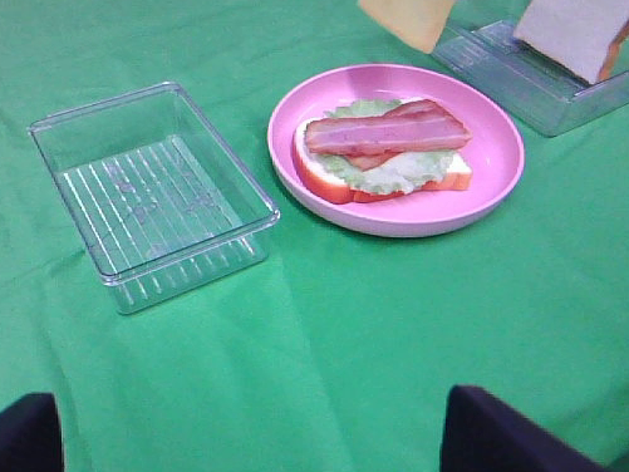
Prompt: how far till the fingertips are even with the sandwich at (376, 150)
Response: 40.4 cm

Prompt: what sideways move puts the gripper in line with the sandwich at (376, 150)?
Response: right: 10.8 cm

